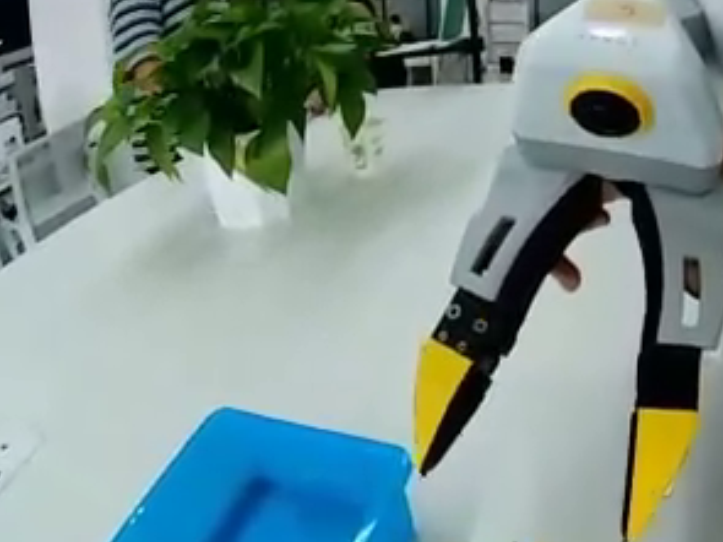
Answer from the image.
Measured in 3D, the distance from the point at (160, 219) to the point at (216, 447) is 645 millimeters.
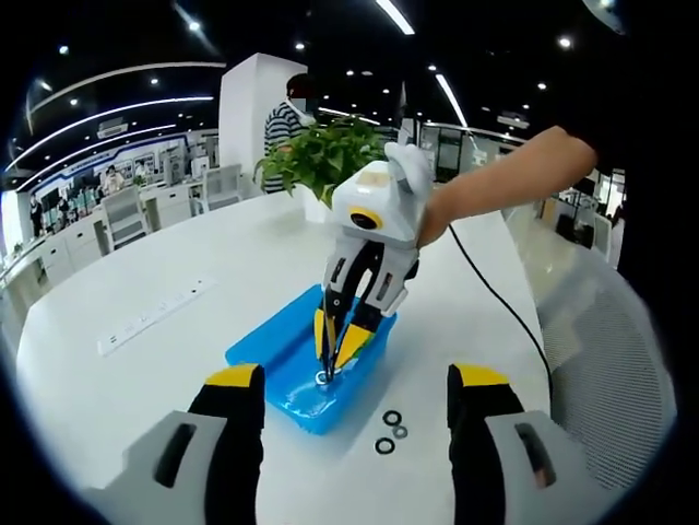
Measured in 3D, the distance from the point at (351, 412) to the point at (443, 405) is 101 millimeters.
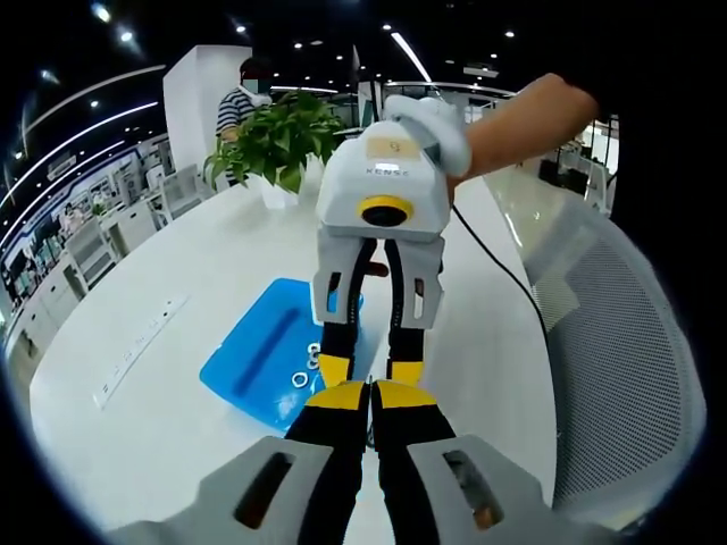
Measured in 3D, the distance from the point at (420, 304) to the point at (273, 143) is 535 millimeters.
